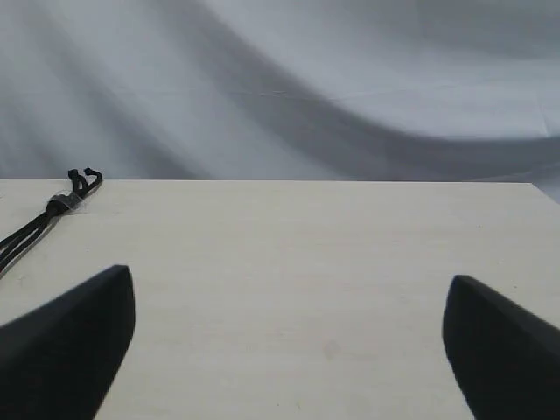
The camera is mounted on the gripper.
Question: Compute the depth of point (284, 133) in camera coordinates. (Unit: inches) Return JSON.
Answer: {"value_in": 37.0}

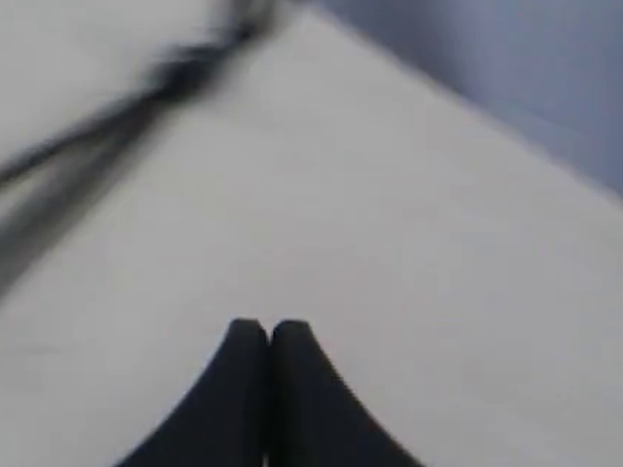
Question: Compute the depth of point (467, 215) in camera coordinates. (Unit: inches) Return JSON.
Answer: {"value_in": 16.5}

